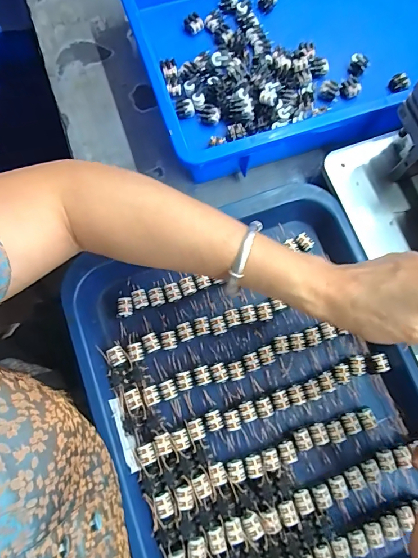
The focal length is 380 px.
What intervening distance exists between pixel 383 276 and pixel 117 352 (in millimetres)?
245

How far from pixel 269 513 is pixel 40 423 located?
0.222m

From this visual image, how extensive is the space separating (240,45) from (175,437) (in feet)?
1.432

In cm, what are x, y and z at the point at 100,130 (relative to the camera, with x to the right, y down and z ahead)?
(-12.7, -17.9, 45.5)

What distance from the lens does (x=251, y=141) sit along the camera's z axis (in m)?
0.355

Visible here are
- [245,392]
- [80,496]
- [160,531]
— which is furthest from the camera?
[245,392]

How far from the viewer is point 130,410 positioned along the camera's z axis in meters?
0.355

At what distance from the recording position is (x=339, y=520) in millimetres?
360

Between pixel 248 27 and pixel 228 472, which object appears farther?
pixel 248 27

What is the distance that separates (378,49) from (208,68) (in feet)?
0.737

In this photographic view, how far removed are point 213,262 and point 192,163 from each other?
5.12 inches

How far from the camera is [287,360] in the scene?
1.270 feet

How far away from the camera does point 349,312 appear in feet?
0.839

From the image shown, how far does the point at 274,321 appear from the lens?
1.301ft

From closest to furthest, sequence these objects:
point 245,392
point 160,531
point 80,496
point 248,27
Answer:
point 80,496 < point 160,531 < point 245,392 < point 248,27

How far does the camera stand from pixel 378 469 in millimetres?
346

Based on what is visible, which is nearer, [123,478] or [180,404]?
[123,478]

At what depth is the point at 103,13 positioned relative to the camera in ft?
1.593

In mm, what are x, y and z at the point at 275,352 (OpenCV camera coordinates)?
(66, 70, 369)

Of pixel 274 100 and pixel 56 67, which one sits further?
pixel 56 67

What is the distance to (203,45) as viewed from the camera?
47.2 centimetres

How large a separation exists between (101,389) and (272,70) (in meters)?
0.389

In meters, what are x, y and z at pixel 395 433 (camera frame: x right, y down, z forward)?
(0.186, 0.152, 0.372)
